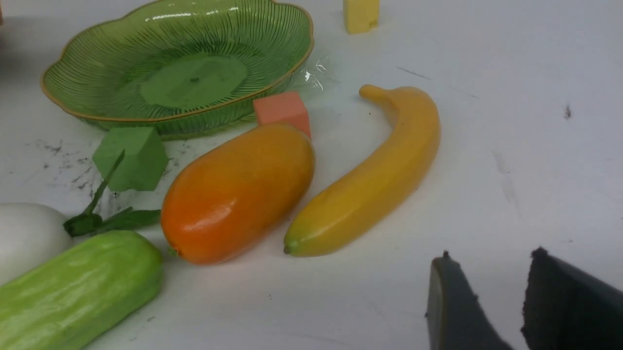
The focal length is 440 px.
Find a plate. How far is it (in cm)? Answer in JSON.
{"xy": [169, 68], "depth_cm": 46.0}
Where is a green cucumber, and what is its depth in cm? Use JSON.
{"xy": [74, 295], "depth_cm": 21.8}
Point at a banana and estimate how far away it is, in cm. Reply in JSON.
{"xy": [362, 197], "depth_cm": 26.7}
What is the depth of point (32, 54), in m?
0.530
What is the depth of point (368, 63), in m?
0.441
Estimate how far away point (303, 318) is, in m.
0.240
